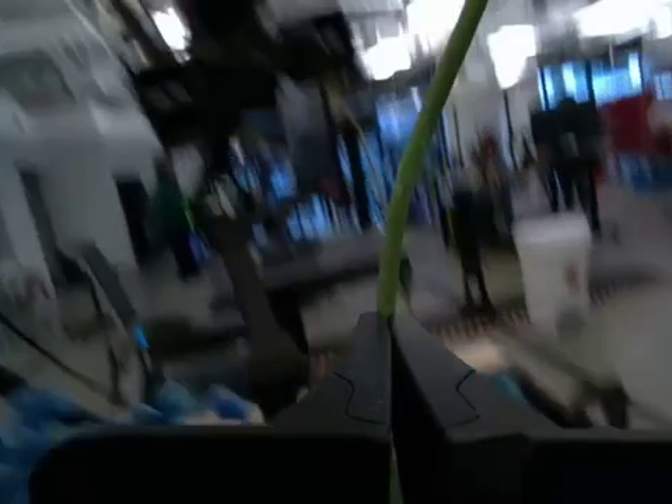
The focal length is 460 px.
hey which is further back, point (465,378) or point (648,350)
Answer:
point (648,350)
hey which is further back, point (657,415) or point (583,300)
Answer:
point (583,300)
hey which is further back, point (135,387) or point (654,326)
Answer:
point (654,326)
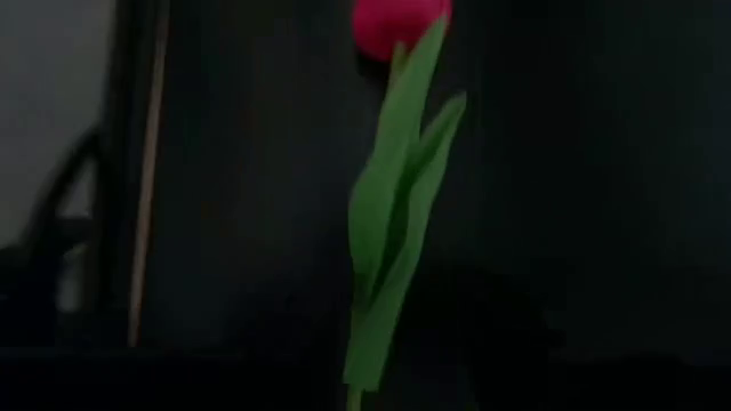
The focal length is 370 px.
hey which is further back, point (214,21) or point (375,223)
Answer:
point (214,21)
